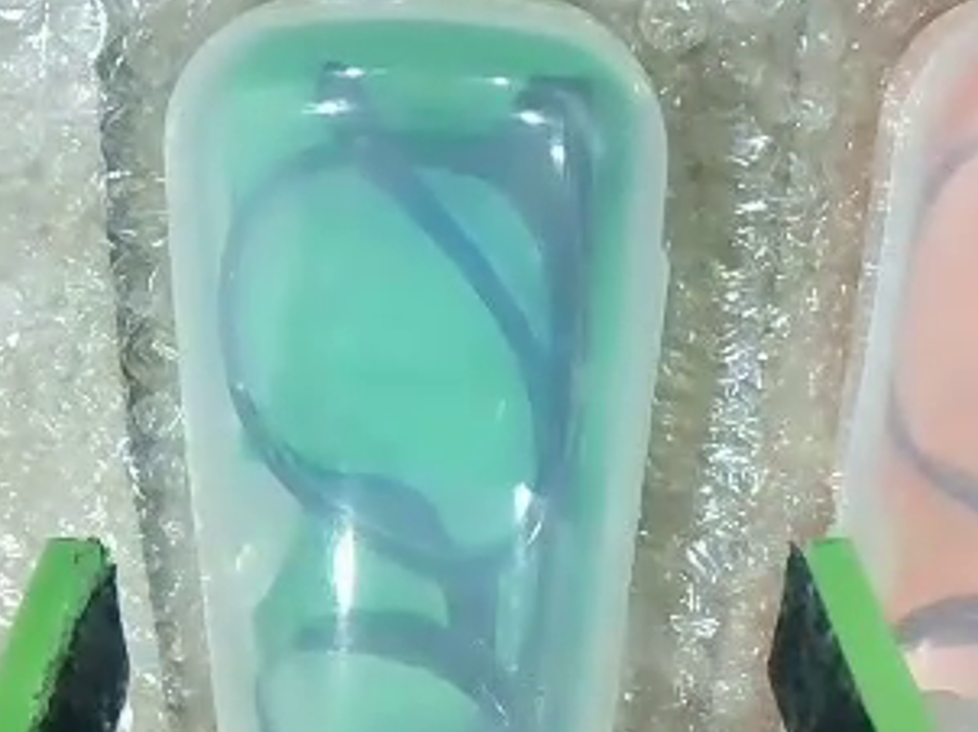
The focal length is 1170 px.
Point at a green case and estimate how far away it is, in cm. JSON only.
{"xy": [409, 458], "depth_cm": 15.2}
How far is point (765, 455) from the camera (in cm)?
17.2
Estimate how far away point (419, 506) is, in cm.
15.4
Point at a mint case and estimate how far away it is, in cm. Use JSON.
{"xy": [409, 296], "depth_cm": 14.5}
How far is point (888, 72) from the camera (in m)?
0.147
